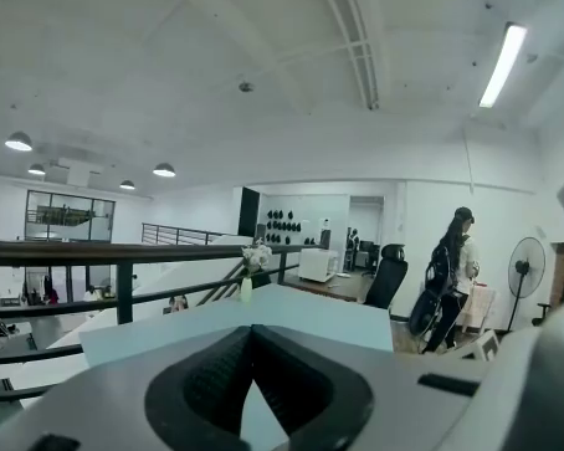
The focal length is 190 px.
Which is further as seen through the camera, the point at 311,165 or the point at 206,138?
the point at 206,138

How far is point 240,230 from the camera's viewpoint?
4692 millimetres

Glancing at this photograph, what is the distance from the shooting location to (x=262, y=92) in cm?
285.6

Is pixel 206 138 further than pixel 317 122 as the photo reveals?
Yes

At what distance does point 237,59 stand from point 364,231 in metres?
4.927

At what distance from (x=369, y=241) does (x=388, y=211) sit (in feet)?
4.114

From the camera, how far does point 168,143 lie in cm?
416.1

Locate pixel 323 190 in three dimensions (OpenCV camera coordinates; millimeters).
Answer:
(1084, -894, 4863)

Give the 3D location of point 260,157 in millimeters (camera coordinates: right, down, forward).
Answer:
(-413, -1390, 3667)

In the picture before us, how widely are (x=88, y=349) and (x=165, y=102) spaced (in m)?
4.048

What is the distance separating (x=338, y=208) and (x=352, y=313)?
4160mm

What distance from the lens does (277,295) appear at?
1.133 meters

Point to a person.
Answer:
(455, 270)

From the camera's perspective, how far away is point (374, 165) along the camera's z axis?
8.997 ft

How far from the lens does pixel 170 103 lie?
2.828m

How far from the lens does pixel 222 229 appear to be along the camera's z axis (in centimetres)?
463.0

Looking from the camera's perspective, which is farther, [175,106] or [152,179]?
[152,179]

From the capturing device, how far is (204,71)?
2.277 m
